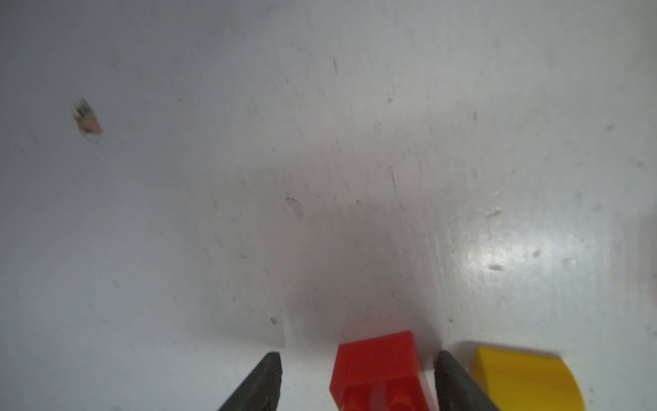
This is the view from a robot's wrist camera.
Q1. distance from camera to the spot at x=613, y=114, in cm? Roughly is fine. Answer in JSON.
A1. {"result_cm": 6}

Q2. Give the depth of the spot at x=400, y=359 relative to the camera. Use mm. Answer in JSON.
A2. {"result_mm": 77}

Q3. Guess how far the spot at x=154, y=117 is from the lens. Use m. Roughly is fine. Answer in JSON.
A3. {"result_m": 0.09}

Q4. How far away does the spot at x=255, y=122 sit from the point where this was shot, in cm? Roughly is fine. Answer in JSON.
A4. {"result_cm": 8}

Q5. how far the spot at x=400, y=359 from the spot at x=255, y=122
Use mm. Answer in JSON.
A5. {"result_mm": 87}

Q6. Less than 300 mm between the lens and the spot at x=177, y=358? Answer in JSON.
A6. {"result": true}

